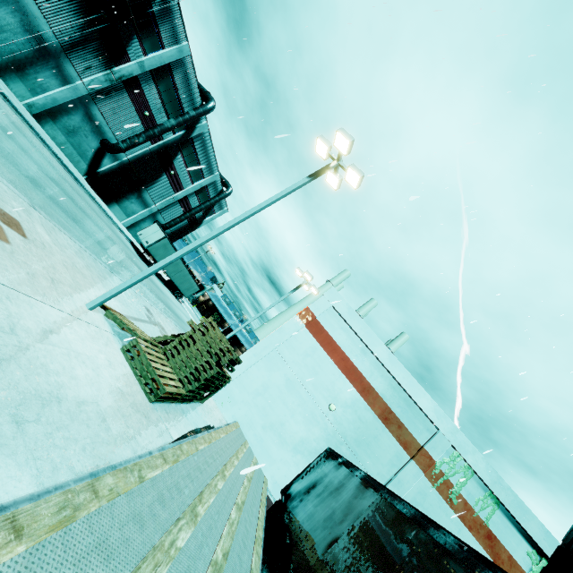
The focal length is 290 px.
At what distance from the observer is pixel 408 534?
190 inches

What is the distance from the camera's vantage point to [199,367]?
1048 centimetres

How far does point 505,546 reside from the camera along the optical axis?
15.5 metres

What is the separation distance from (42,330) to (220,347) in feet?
21.9

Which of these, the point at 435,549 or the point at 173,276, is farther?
the point at 173,276

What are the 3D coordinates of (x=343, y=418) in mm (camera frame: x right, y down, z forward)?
(3513, 8160, 17703)

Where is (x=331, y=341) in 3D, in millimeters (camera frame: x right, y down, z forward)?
(3082, 3754, 19531)

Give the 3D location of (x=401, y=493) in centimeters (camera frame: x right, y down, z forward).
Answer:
(648, 1167, 1612)

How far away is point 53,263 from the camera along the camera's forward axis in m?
8.08

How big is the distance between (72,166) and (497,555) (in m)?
43.5

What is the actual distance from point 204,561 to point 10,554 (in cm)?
227

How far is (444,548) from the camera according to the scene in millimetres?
4078

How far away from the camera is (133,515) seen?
2.25 meters

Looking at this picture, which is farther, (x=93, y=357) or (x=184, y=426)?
(x=184, y=426)

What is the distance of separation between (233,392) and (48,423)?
47.9ft

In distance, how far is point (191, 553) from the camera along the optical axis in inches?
108

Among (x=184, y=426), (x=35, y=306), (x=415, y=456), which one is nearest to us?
(x=35, y=306)

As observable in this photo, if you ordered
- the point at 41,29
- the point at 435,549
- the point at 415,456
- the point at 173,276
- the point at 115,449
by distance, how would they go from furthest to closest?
the point at 173,276
the point at 41,29
the point at 415,456
the point at 115,449
the point at 435,549

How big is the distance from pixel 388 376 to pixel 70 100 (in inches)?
1333

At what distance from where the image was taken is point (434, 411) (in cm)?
1781

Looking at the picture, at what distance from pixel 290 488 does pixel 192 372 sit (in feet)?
22.0

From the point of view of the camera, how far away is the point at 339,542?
19.9ft

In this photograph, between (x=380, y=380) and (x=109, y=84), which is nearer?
(x=380, y=380)
